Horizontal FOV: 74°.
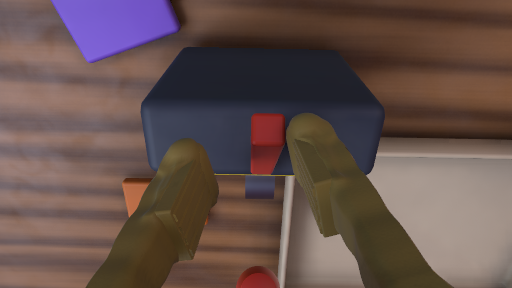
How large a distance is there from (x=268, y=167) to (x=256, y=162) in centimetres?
1.6

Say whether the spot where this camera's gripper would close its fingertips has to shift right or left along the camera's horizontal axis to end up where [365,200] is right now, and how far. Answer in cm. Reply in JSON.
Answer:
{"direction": "right", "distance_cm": 3.0}

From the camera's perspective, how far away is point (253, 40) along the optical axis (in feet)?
0.98

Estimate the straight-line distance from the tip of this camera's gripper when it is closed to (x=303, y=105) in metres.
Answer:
0.07

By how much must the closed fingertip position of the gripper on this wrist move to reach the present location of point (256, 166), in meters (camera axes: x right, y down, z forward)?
(0.002, 0.005, 0.038)

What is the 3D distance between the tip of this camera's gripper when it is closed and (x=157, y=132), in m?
0.08

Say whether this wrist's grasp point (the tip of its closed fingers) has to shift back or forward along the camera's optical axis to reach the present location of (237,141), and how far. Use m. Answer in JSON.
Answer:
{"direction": "forward", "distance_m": 0.060}

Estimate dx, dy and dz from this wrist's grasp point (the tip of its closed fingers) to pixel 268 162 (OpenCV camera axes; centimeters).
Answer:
(0.8, 0.3, 2.5)

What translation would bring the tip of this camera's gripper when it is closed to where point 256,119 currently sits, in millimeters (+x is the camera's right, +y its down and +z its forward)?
(2, -15, -8)

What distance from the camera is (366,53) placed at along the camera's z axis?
0.30 m

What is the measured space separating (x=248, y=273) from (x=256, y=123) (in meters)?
0.14

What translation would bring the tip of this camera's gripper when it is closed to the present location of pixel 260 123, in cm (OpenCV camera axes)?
(0.4, -1.4, -0.8)

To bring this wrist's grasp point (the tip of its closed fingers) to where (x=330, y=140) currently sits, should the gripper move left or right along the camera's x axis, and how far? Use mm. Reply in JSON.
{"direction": "right", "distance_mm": 27}

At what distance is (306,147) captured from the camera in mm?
113

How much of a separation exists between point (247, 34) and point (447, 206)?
28.7cm

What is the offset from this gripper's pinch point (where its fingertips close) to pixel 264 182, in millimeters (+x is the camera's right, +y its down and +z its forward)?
(8, 20, 96)

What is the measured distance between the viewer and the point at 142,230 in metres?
0.10

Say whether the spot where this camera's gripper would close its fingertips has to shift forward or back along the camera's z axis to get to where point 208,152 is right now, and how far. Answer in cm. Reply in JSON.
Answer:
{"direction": "forward", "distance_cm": 6.3}

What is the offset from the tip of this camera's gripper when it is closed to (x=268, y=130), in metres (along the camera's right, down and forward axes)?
(0.007, -0.011, -0.009)

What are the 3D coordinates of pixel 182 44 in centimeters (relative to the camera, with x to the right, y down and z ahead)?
(-6.5, -8.8, 30.1)
